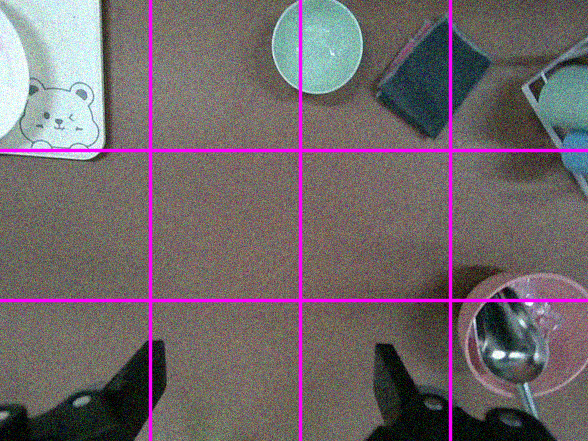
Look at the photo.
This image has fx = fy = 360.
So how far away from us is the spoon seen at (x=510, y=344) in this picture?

53 cm.

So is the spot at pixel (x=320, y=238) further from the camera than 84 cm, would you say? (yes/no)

No.

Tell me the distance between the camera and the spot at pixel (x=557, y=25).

51 cm.

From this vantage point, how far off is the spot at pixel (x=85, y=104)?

52 cm.

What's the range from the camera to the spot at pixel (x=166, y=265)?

57 cm.

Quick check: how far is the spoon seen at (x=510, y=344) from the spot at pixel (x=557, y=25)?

48 cm.

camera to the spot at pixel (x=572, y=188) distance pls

56 cm.

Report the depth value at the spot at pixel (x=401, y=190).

56 cm.

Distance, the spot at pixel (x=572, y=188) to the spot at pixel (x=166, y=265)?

66 cm.

